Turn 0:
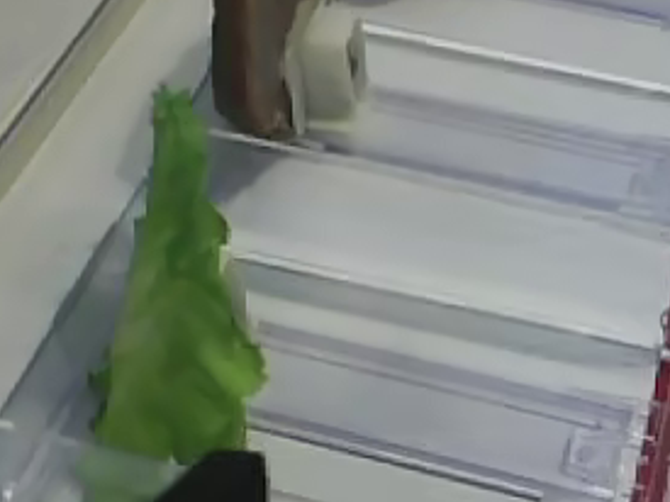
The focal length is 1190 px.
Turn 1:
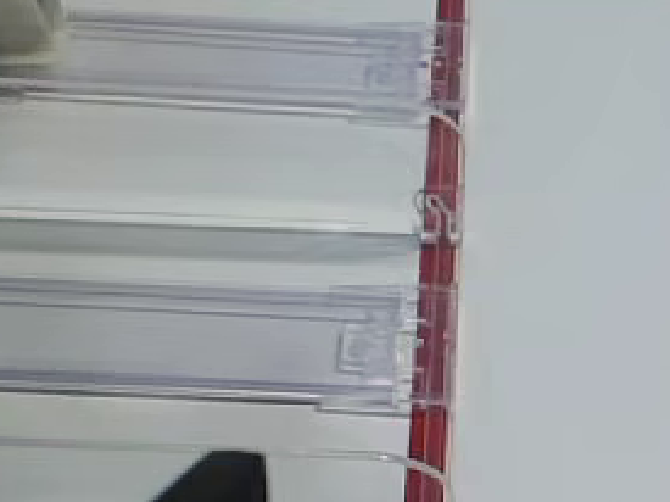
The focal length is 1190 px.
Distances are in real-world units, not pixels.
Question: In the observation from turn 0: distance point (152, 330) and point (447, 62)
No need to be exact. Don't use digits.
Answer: Twenty centimetres

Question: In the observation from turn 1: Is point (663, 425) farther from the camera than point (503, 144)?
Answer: No

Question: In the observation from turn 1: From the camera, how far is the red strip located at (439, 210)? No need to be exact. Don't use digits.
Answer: Thirty-seven centimetres

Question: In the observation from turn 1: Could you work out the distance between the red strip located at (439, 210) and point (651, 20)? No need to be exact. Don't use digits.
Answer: Twelve centimetres

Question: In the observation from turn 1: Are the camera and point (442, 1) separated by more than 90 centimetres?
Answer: No

